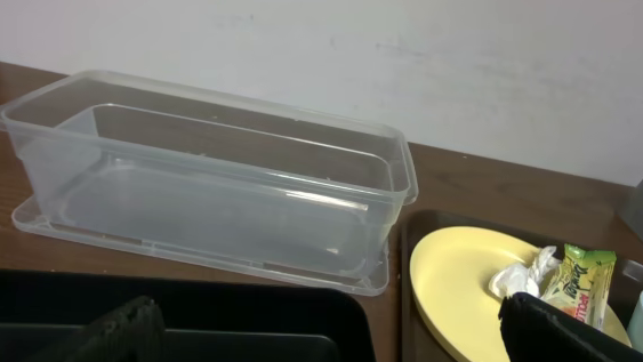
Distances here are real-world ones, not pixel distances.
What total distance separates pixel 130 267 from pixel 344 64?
15.85 inches

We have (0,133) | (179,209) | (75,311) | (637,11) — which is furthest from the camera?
(637,11)

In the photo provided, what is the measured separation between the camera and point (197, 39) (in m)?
0.56

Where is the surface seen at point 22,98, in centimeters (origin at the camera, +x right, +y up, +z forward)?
(-23.5, 6.5, 29.4)

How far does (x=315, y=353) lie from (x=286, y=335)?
2.5 centimetres

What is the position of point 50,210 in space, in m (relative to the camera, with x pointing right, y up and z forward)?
(-0.233, -0.026, 0.321)

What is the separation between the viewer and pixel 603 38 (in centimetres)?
51.1

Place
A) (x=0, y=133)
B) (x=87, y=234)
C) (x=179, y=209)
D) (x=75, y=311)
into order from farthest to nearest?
(x=0, y=133), (x=87, y=234), (x=179, y=209), (x=75, y=311)

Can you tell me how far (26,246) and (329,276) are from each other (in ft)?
0.82

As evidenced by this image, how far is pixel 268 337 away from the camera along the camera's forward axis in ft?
0.88

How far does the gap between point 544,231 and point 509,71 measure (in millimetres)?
243

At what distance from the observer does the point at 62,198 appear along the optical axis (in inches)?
12.29

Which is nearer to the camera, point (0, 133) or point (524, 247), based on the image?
point (524, 247)

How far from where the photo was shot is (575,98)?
0.56 metres

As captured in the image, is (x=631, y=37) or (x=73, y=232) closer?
(x=73, y=232)

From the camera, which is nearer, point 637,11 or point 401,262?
point 401,262

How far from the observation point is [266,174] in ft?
0.87

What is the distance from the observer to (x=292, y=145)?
0.39m

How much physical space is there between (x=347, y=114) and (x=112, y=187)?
0.38 m

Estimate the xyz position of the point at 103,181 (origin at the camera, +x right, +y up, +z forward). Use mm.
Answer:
(-172, 0, 295)

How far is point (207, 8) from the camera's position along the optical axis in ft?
1.75

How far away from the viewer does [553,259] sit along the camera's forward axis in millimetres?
357

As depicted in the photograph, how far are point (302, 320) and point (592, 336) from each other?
22.5 cm
